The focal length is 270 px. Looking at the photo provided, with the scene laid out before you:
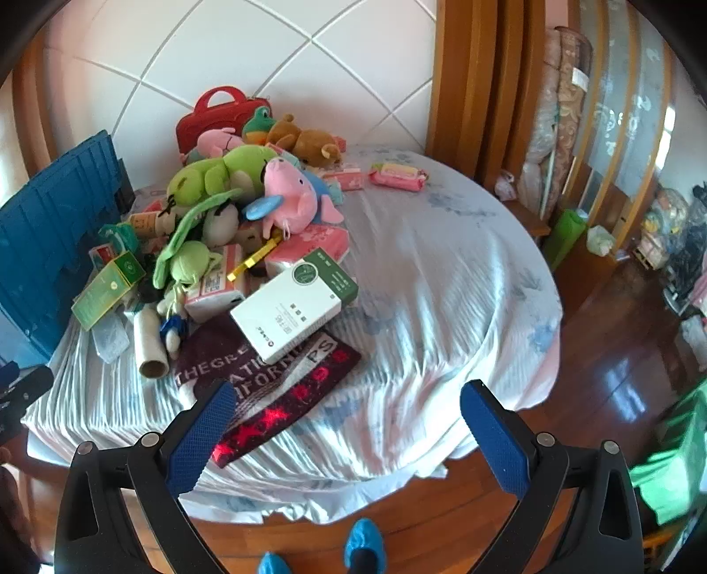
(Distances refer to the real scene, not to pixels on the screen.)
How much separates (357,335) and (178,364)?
0.24 metres

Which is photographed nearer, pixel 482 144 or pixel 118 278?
pixel 118 278

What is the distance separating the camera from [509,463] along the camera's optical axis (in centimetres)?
6.3

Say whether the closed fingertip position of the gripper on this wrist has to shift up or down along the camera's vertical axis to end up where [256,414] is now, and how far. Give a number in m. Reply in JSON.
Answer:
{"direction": "down", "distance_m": 0.090}

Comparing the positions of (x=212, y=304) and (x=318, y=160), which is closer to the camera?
(x=212, y=304)

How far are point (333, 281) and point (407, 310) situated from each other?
0.365ft

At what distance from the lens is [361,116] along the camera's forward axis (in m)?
0.78

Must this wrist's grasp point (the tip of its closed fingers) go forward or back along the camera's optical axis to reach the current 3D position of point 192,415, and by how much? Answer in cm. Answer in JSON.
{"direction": "back", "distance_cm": 5.4}

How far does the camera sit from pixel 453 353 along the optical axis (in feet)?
1.06

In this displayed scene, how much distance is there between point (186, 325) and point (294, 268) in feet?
0.59

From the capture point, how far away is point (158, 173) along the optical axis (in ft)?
2.55

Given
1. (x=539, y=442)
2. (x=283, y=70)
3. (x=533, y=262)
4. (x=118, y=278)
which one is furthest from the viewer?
(x=283, y=70)

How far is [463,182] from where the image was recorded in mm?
683

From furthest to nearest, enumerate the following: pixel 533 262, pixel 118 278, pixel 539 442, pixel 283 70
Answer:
pixel 283 70 → pixel 533 262 → pixel 118 278 → pixel 539 442

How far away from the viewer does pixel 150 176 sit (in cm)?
77.3

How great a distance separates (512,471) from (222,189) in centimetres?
47.0

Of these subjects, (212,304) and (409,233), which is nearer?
(212,304)

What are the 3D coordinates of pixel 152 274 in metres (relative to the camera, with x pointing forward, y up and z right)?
(0.360, 0.039, -0.322)

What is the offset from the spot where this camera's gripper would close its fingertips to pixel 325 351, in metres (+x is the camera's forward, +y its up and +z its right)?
(0.186, -0.025, -0.030)

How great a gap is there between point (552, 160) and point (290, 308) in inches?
47.57

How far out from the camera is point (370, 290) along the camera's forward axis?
39.2 cm

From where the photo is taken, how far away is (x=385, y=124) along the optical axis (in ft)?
2.64

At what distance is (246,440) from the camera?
10.21 inches

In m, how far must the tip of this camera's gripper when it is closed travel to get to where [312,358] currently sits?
0.19

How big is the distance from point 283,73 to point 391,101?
37.2 cm

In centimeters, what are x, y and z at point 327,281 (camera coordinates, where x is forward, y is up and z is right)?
(33.2, 2.1, -2.8)

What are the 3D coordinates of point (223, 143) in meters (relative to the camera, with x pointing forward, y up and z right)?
(0.455, 0.323, -0.262)
